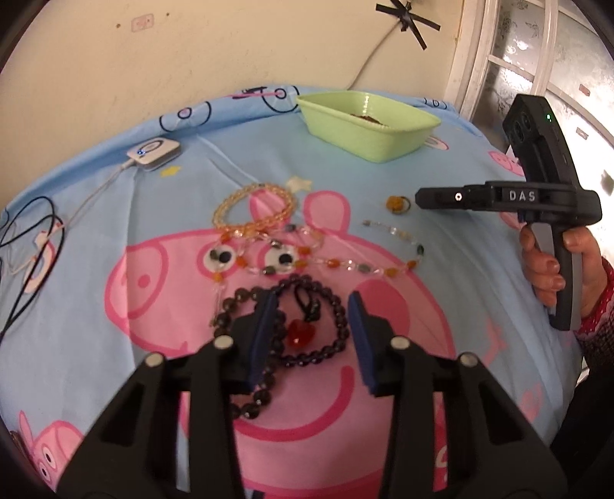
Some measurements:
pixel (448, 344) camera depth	12.5 cm.
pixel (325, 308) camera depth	14.1 cm.
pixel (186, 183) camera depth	21.7 cm.
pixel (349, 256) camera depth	17.0 cm.
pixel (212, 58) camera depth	25.7 cm.
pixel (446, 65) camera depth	44.9 cm.
